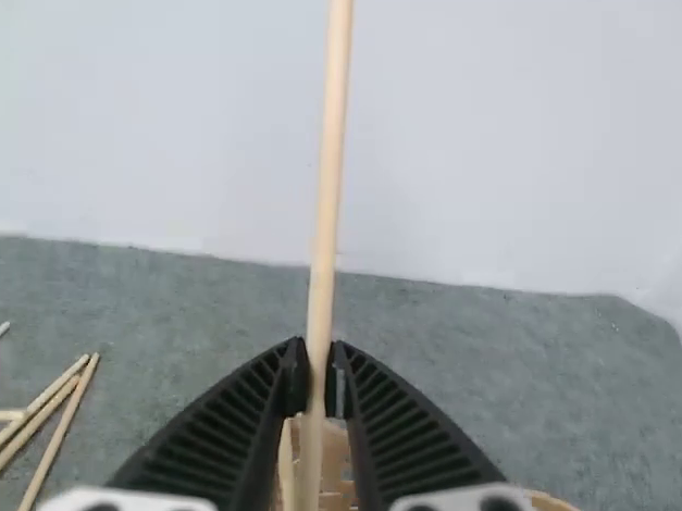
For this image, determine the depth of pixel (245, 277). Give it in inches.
Approximately 18.4 in.
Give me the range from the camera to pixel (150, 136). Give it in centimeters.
Close to 41.6 cm.
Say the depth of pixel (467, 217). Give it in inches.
That's 19.5 in.
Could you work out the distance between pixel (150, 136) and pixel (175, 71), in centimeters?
About 6.2 cm, straight-line.
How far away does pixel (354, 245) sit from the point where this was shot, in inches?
Roughly 19.9 in from the viewpoint.
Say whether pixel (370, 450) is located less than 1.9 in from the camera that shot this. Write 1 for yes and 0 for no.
0
